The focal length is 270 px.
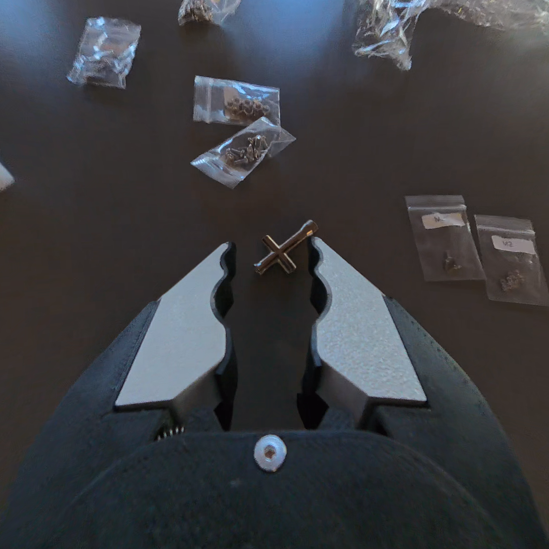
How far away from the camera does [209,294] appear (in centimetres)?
9.6

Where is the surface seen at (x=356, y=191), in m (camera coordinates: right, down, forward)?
(0.057, -0.058, 0.185)

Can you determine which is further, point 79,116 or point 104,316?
point 79,116

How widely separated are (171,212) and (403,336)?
144 millimetres

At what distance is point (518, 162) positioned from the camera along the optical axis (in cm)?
20.9

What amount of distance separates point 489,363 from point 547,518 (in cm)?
7.6

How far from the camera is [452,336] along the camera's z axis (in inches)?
6.43

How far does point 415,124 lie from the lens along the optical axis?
208 mm

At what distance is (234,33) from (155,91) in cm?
9.0

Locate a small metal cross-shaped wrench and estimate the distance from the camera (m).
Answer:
[282,252], 0.158 m

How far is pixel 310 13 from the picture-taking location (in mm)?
233

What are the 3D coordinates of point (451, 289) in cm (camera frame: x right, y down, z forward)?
(11.4, 0.9, 17.2)

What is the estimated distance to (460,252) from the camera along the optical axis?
0.18 m

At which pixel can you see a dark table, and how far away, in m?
[94, 224], 0.157 m

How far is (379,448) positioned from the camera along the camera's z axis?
52 millimetres

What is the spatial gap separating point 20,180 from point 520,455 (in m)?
0.33

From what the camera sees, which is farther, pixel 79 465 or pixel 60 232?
pixel 60 232

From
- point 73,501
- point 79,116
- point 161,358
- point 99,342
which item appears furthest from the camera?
point 79,116

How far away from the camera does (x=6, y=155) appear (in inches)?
6.38
